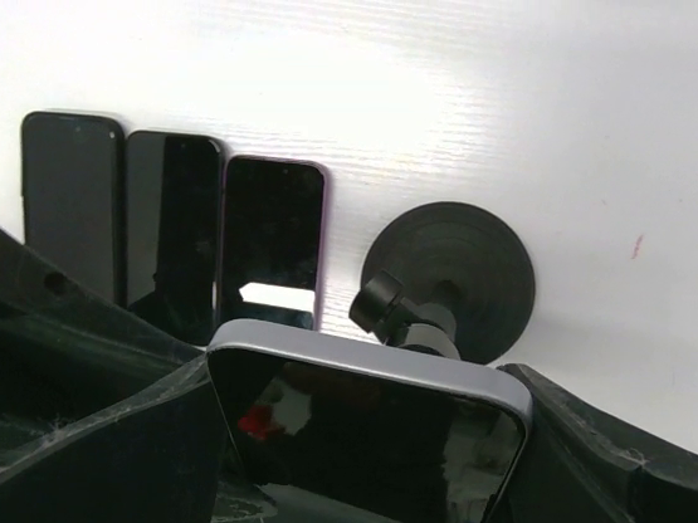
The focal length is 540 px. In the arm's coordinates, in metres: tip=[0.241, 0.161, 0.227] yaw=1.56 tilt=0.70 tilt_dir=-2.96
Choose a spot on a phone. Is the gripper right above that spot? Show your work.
Phone: pixel (73, 143)
Where the gripper would land: (365, 366)
Gap right in the image ≈ -0.240 m
Gap up in the image ≈ 0.078 m
Image right, in the arm's axes = (cos(yaw), sin(yaw)) = (cos(1.56), sin(1.56)) = (0.011, 1.000)
Image up, in the arm's axes = (-sin(yaw), cos(yaw)) = (-1.000, 0.011)
Move = gap right × image right + gap up × image up = -0.240 × (0.011, 1.000) + 0.078 × (-1.000, 0.011) = (-0.081, -0.239) m
Goal = tip + move = (0.241, 0.161) + (-0.081, -0.239) = (0.160, -0.078) m
Length of the move = √((-0.081)² + (-0.239)²) = 0.252 m
Lined up (within 0.02 m)? 0.252 ≥ 0.02, so no
